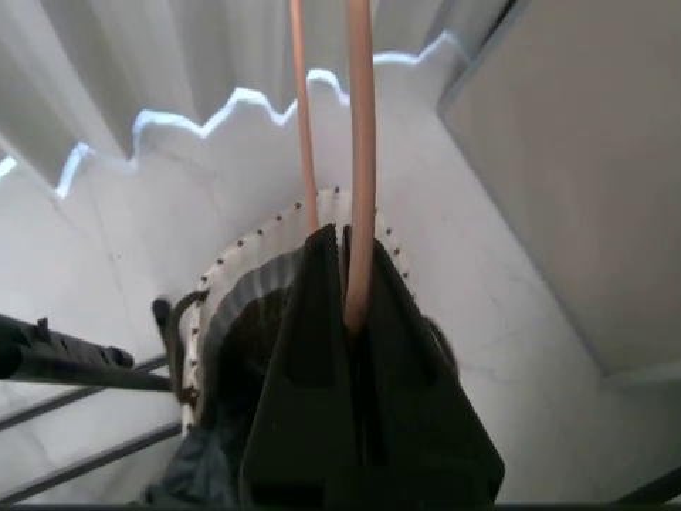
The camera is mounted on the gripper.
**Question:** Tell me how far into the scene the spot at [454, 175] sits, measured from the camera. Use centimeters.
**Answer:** 119.8 centimeters

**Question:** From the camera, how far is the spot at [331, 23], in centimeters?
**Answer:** 100.7 centimeters

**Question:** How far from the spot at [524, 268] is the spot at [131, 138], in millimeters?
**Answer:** 996 millimeters

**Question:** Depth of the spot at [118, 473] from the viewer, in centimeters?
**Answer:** 88.8 centimeters

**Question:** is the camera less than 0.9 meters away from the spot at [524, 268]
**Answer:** no

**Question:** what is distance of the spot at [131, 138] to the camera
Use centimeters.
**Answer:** 103.4 centimeters

